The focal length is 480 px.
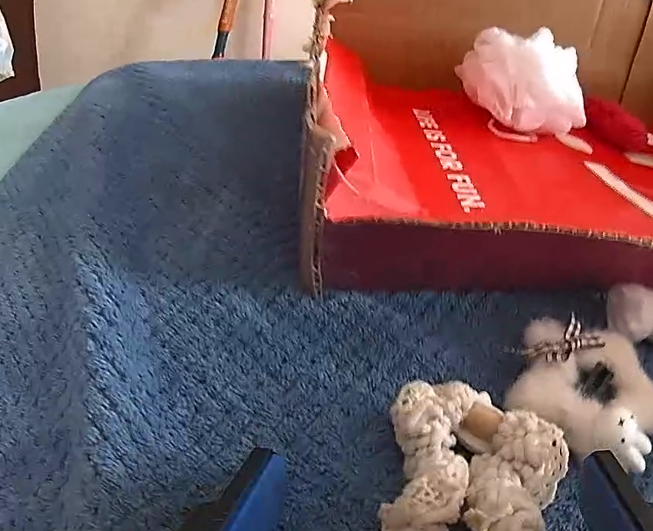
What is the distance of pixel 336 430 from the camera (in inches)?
5.15

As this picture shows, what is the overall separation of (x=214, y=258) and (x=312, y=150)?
68mm

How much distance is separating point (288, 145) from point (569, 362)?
0.20 m

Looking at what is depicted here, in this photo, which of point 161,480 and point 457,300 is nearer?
point 161,480

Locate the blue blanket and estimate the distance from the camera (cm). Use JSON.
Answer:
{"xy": [124, 302], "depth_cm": 16.0}

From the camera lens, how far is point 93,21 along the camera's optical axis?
1178 mm

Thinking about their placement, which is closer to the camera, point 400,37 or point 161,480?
point 161,480

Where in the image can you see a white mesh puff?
(522, 75)

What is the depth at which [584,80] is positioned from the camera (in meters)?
0.37

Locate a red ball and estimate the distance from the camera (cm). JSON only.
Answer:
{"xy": [617, 121], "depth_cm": 32.9}

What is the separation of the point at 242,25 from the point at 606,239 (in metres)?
1.27

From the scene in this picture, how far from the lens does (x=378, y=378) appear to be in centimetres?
14.6

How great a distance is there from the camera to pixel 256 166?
9.82 inches

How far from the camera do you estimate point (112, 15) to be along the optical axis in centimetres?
117.6

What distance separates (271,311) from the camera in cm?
16.6

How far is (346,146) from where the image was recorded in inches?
5.65

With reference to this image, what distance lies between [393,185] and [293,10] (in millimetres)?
1185

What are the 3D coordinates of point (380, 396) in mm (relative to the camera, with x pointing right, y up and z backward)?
(16, -40, -141)

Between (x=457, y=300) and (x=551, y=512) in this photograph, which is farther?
(x=457, y=300)

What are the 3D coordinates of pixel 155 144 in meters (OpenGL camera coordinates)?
(-0.105, 0.074, -0.268)

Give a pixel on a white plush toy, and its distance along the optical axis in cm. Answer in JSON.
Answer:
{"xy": [587, 388], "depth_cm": 13.4}
